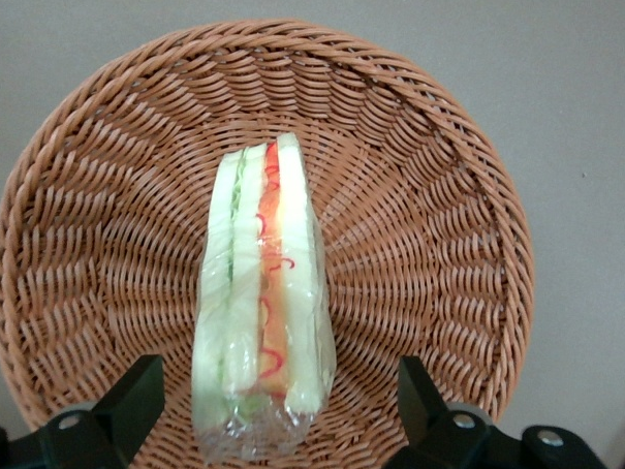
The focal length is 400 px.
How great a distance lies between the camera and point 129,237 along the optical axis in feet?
0.828

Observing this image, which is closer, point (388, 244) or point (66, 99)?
point (66, 99)

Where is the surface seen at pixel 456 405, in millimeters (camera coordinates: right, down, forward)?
(72, 86, 200)

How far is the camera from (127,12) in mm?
253

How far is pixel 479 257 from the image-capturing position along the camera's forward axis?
228 mm

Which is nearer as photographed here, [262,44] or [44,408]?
[262,44]

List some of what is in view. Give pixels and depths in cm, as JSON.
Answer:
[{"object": "sandwich", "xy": [261, 292], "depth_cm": 16.1}, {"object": "basket", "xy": [434, 219], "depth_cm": 25.2}]

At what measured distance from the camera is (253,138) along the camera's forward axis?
0.244m

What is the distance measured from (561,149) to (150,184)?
0.269 metres

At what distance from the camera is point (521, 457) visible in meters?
0.097

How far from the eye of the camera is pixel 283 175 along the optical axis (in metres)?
0.200

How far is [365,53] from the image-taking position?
0.659ft

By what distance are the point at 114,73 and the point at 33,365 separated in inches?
6.49

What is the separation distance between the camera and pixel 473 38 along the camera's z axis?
258mm

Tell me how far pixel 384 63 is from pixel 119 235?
18.7 cm

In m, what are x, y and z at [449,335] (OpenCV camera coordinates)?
(0.086, 0.063, 0.250)

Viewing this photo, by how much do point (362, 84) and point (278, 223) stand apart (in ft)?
0.298

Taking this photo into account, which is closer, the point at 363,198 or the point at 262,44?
the point at 262,44
